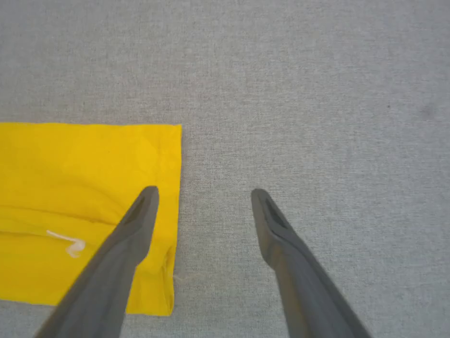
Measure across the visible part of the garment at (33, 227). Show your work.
True size: about 13.5 cm
Opposite edges: (32, 303), (35, 124)
Apparent size = sqrt((35 - 32)^2 + (303 - 124)^2) = 179 px
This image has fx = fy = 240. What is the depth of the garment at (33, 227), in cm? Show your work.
Distance = focal length * true size / apparent size = 240 * 13.5 / 179 = 18.1 cm
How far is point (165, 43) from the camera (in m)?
0.201
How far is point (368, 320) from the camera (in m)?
0.165
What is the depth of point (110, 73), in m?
0.196
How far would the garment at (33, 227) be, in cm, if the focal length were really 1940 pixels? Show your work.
Distance = focal length * true size / apparent size = 1940 * 13.5 / 179 = 146.3 cm
